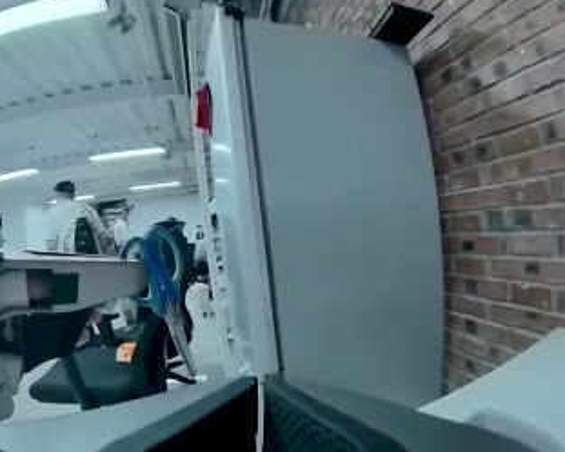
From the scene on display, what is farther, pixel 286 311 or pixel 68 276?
pixel 286 311

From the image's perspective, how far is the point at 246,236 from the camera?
0.536 meters

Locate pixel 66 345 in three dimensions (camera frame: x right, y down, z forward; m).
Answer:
(-0.162, 0.089, 0.160)

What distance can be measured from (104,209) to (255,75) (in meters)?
3.942

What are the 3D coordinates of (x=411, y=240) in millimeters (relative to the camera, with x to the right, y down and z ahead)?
(324, 34, 663)

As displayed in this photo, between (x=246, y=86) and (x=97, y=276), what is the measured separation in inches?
20.56

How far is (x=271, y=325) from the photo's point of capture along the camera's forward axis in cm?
54.2

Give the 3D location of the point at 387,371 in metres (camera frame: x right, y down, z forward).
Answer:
(0.273, 0.365, 0.628)

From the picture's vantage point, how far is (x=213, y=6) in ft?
5.199

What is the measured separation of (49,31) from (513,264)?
3254 mm

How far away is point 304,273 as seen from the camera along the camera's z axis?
0.567 meters

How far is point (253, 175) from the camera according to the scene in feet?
1.792

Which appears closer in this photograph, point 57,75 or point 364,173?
point 364,173

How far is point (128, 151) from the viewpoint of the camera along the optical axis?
11.759ft

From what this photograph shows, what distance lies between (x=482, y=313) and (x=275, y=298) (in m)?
0.569

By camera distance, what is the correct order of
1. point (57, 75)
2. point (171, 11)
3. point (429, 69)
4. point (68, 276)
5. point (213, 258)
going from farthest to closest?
point (57, 75), point (171, 11), point (213, 258), point (429, 69), point (68, 276)

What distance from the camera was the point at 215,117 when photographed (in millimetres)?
675

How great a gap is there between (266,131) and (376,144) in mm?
275

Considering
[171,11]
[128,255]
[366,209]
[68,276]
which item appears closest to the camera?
[68,276]

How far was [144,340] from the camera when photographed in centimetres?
98.9

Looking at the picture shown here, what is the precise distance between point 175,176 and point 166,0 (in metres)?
2.571

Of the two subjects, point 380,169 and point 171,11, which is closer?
point 380,169

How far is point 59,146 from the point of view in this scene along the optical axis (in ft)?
10.673
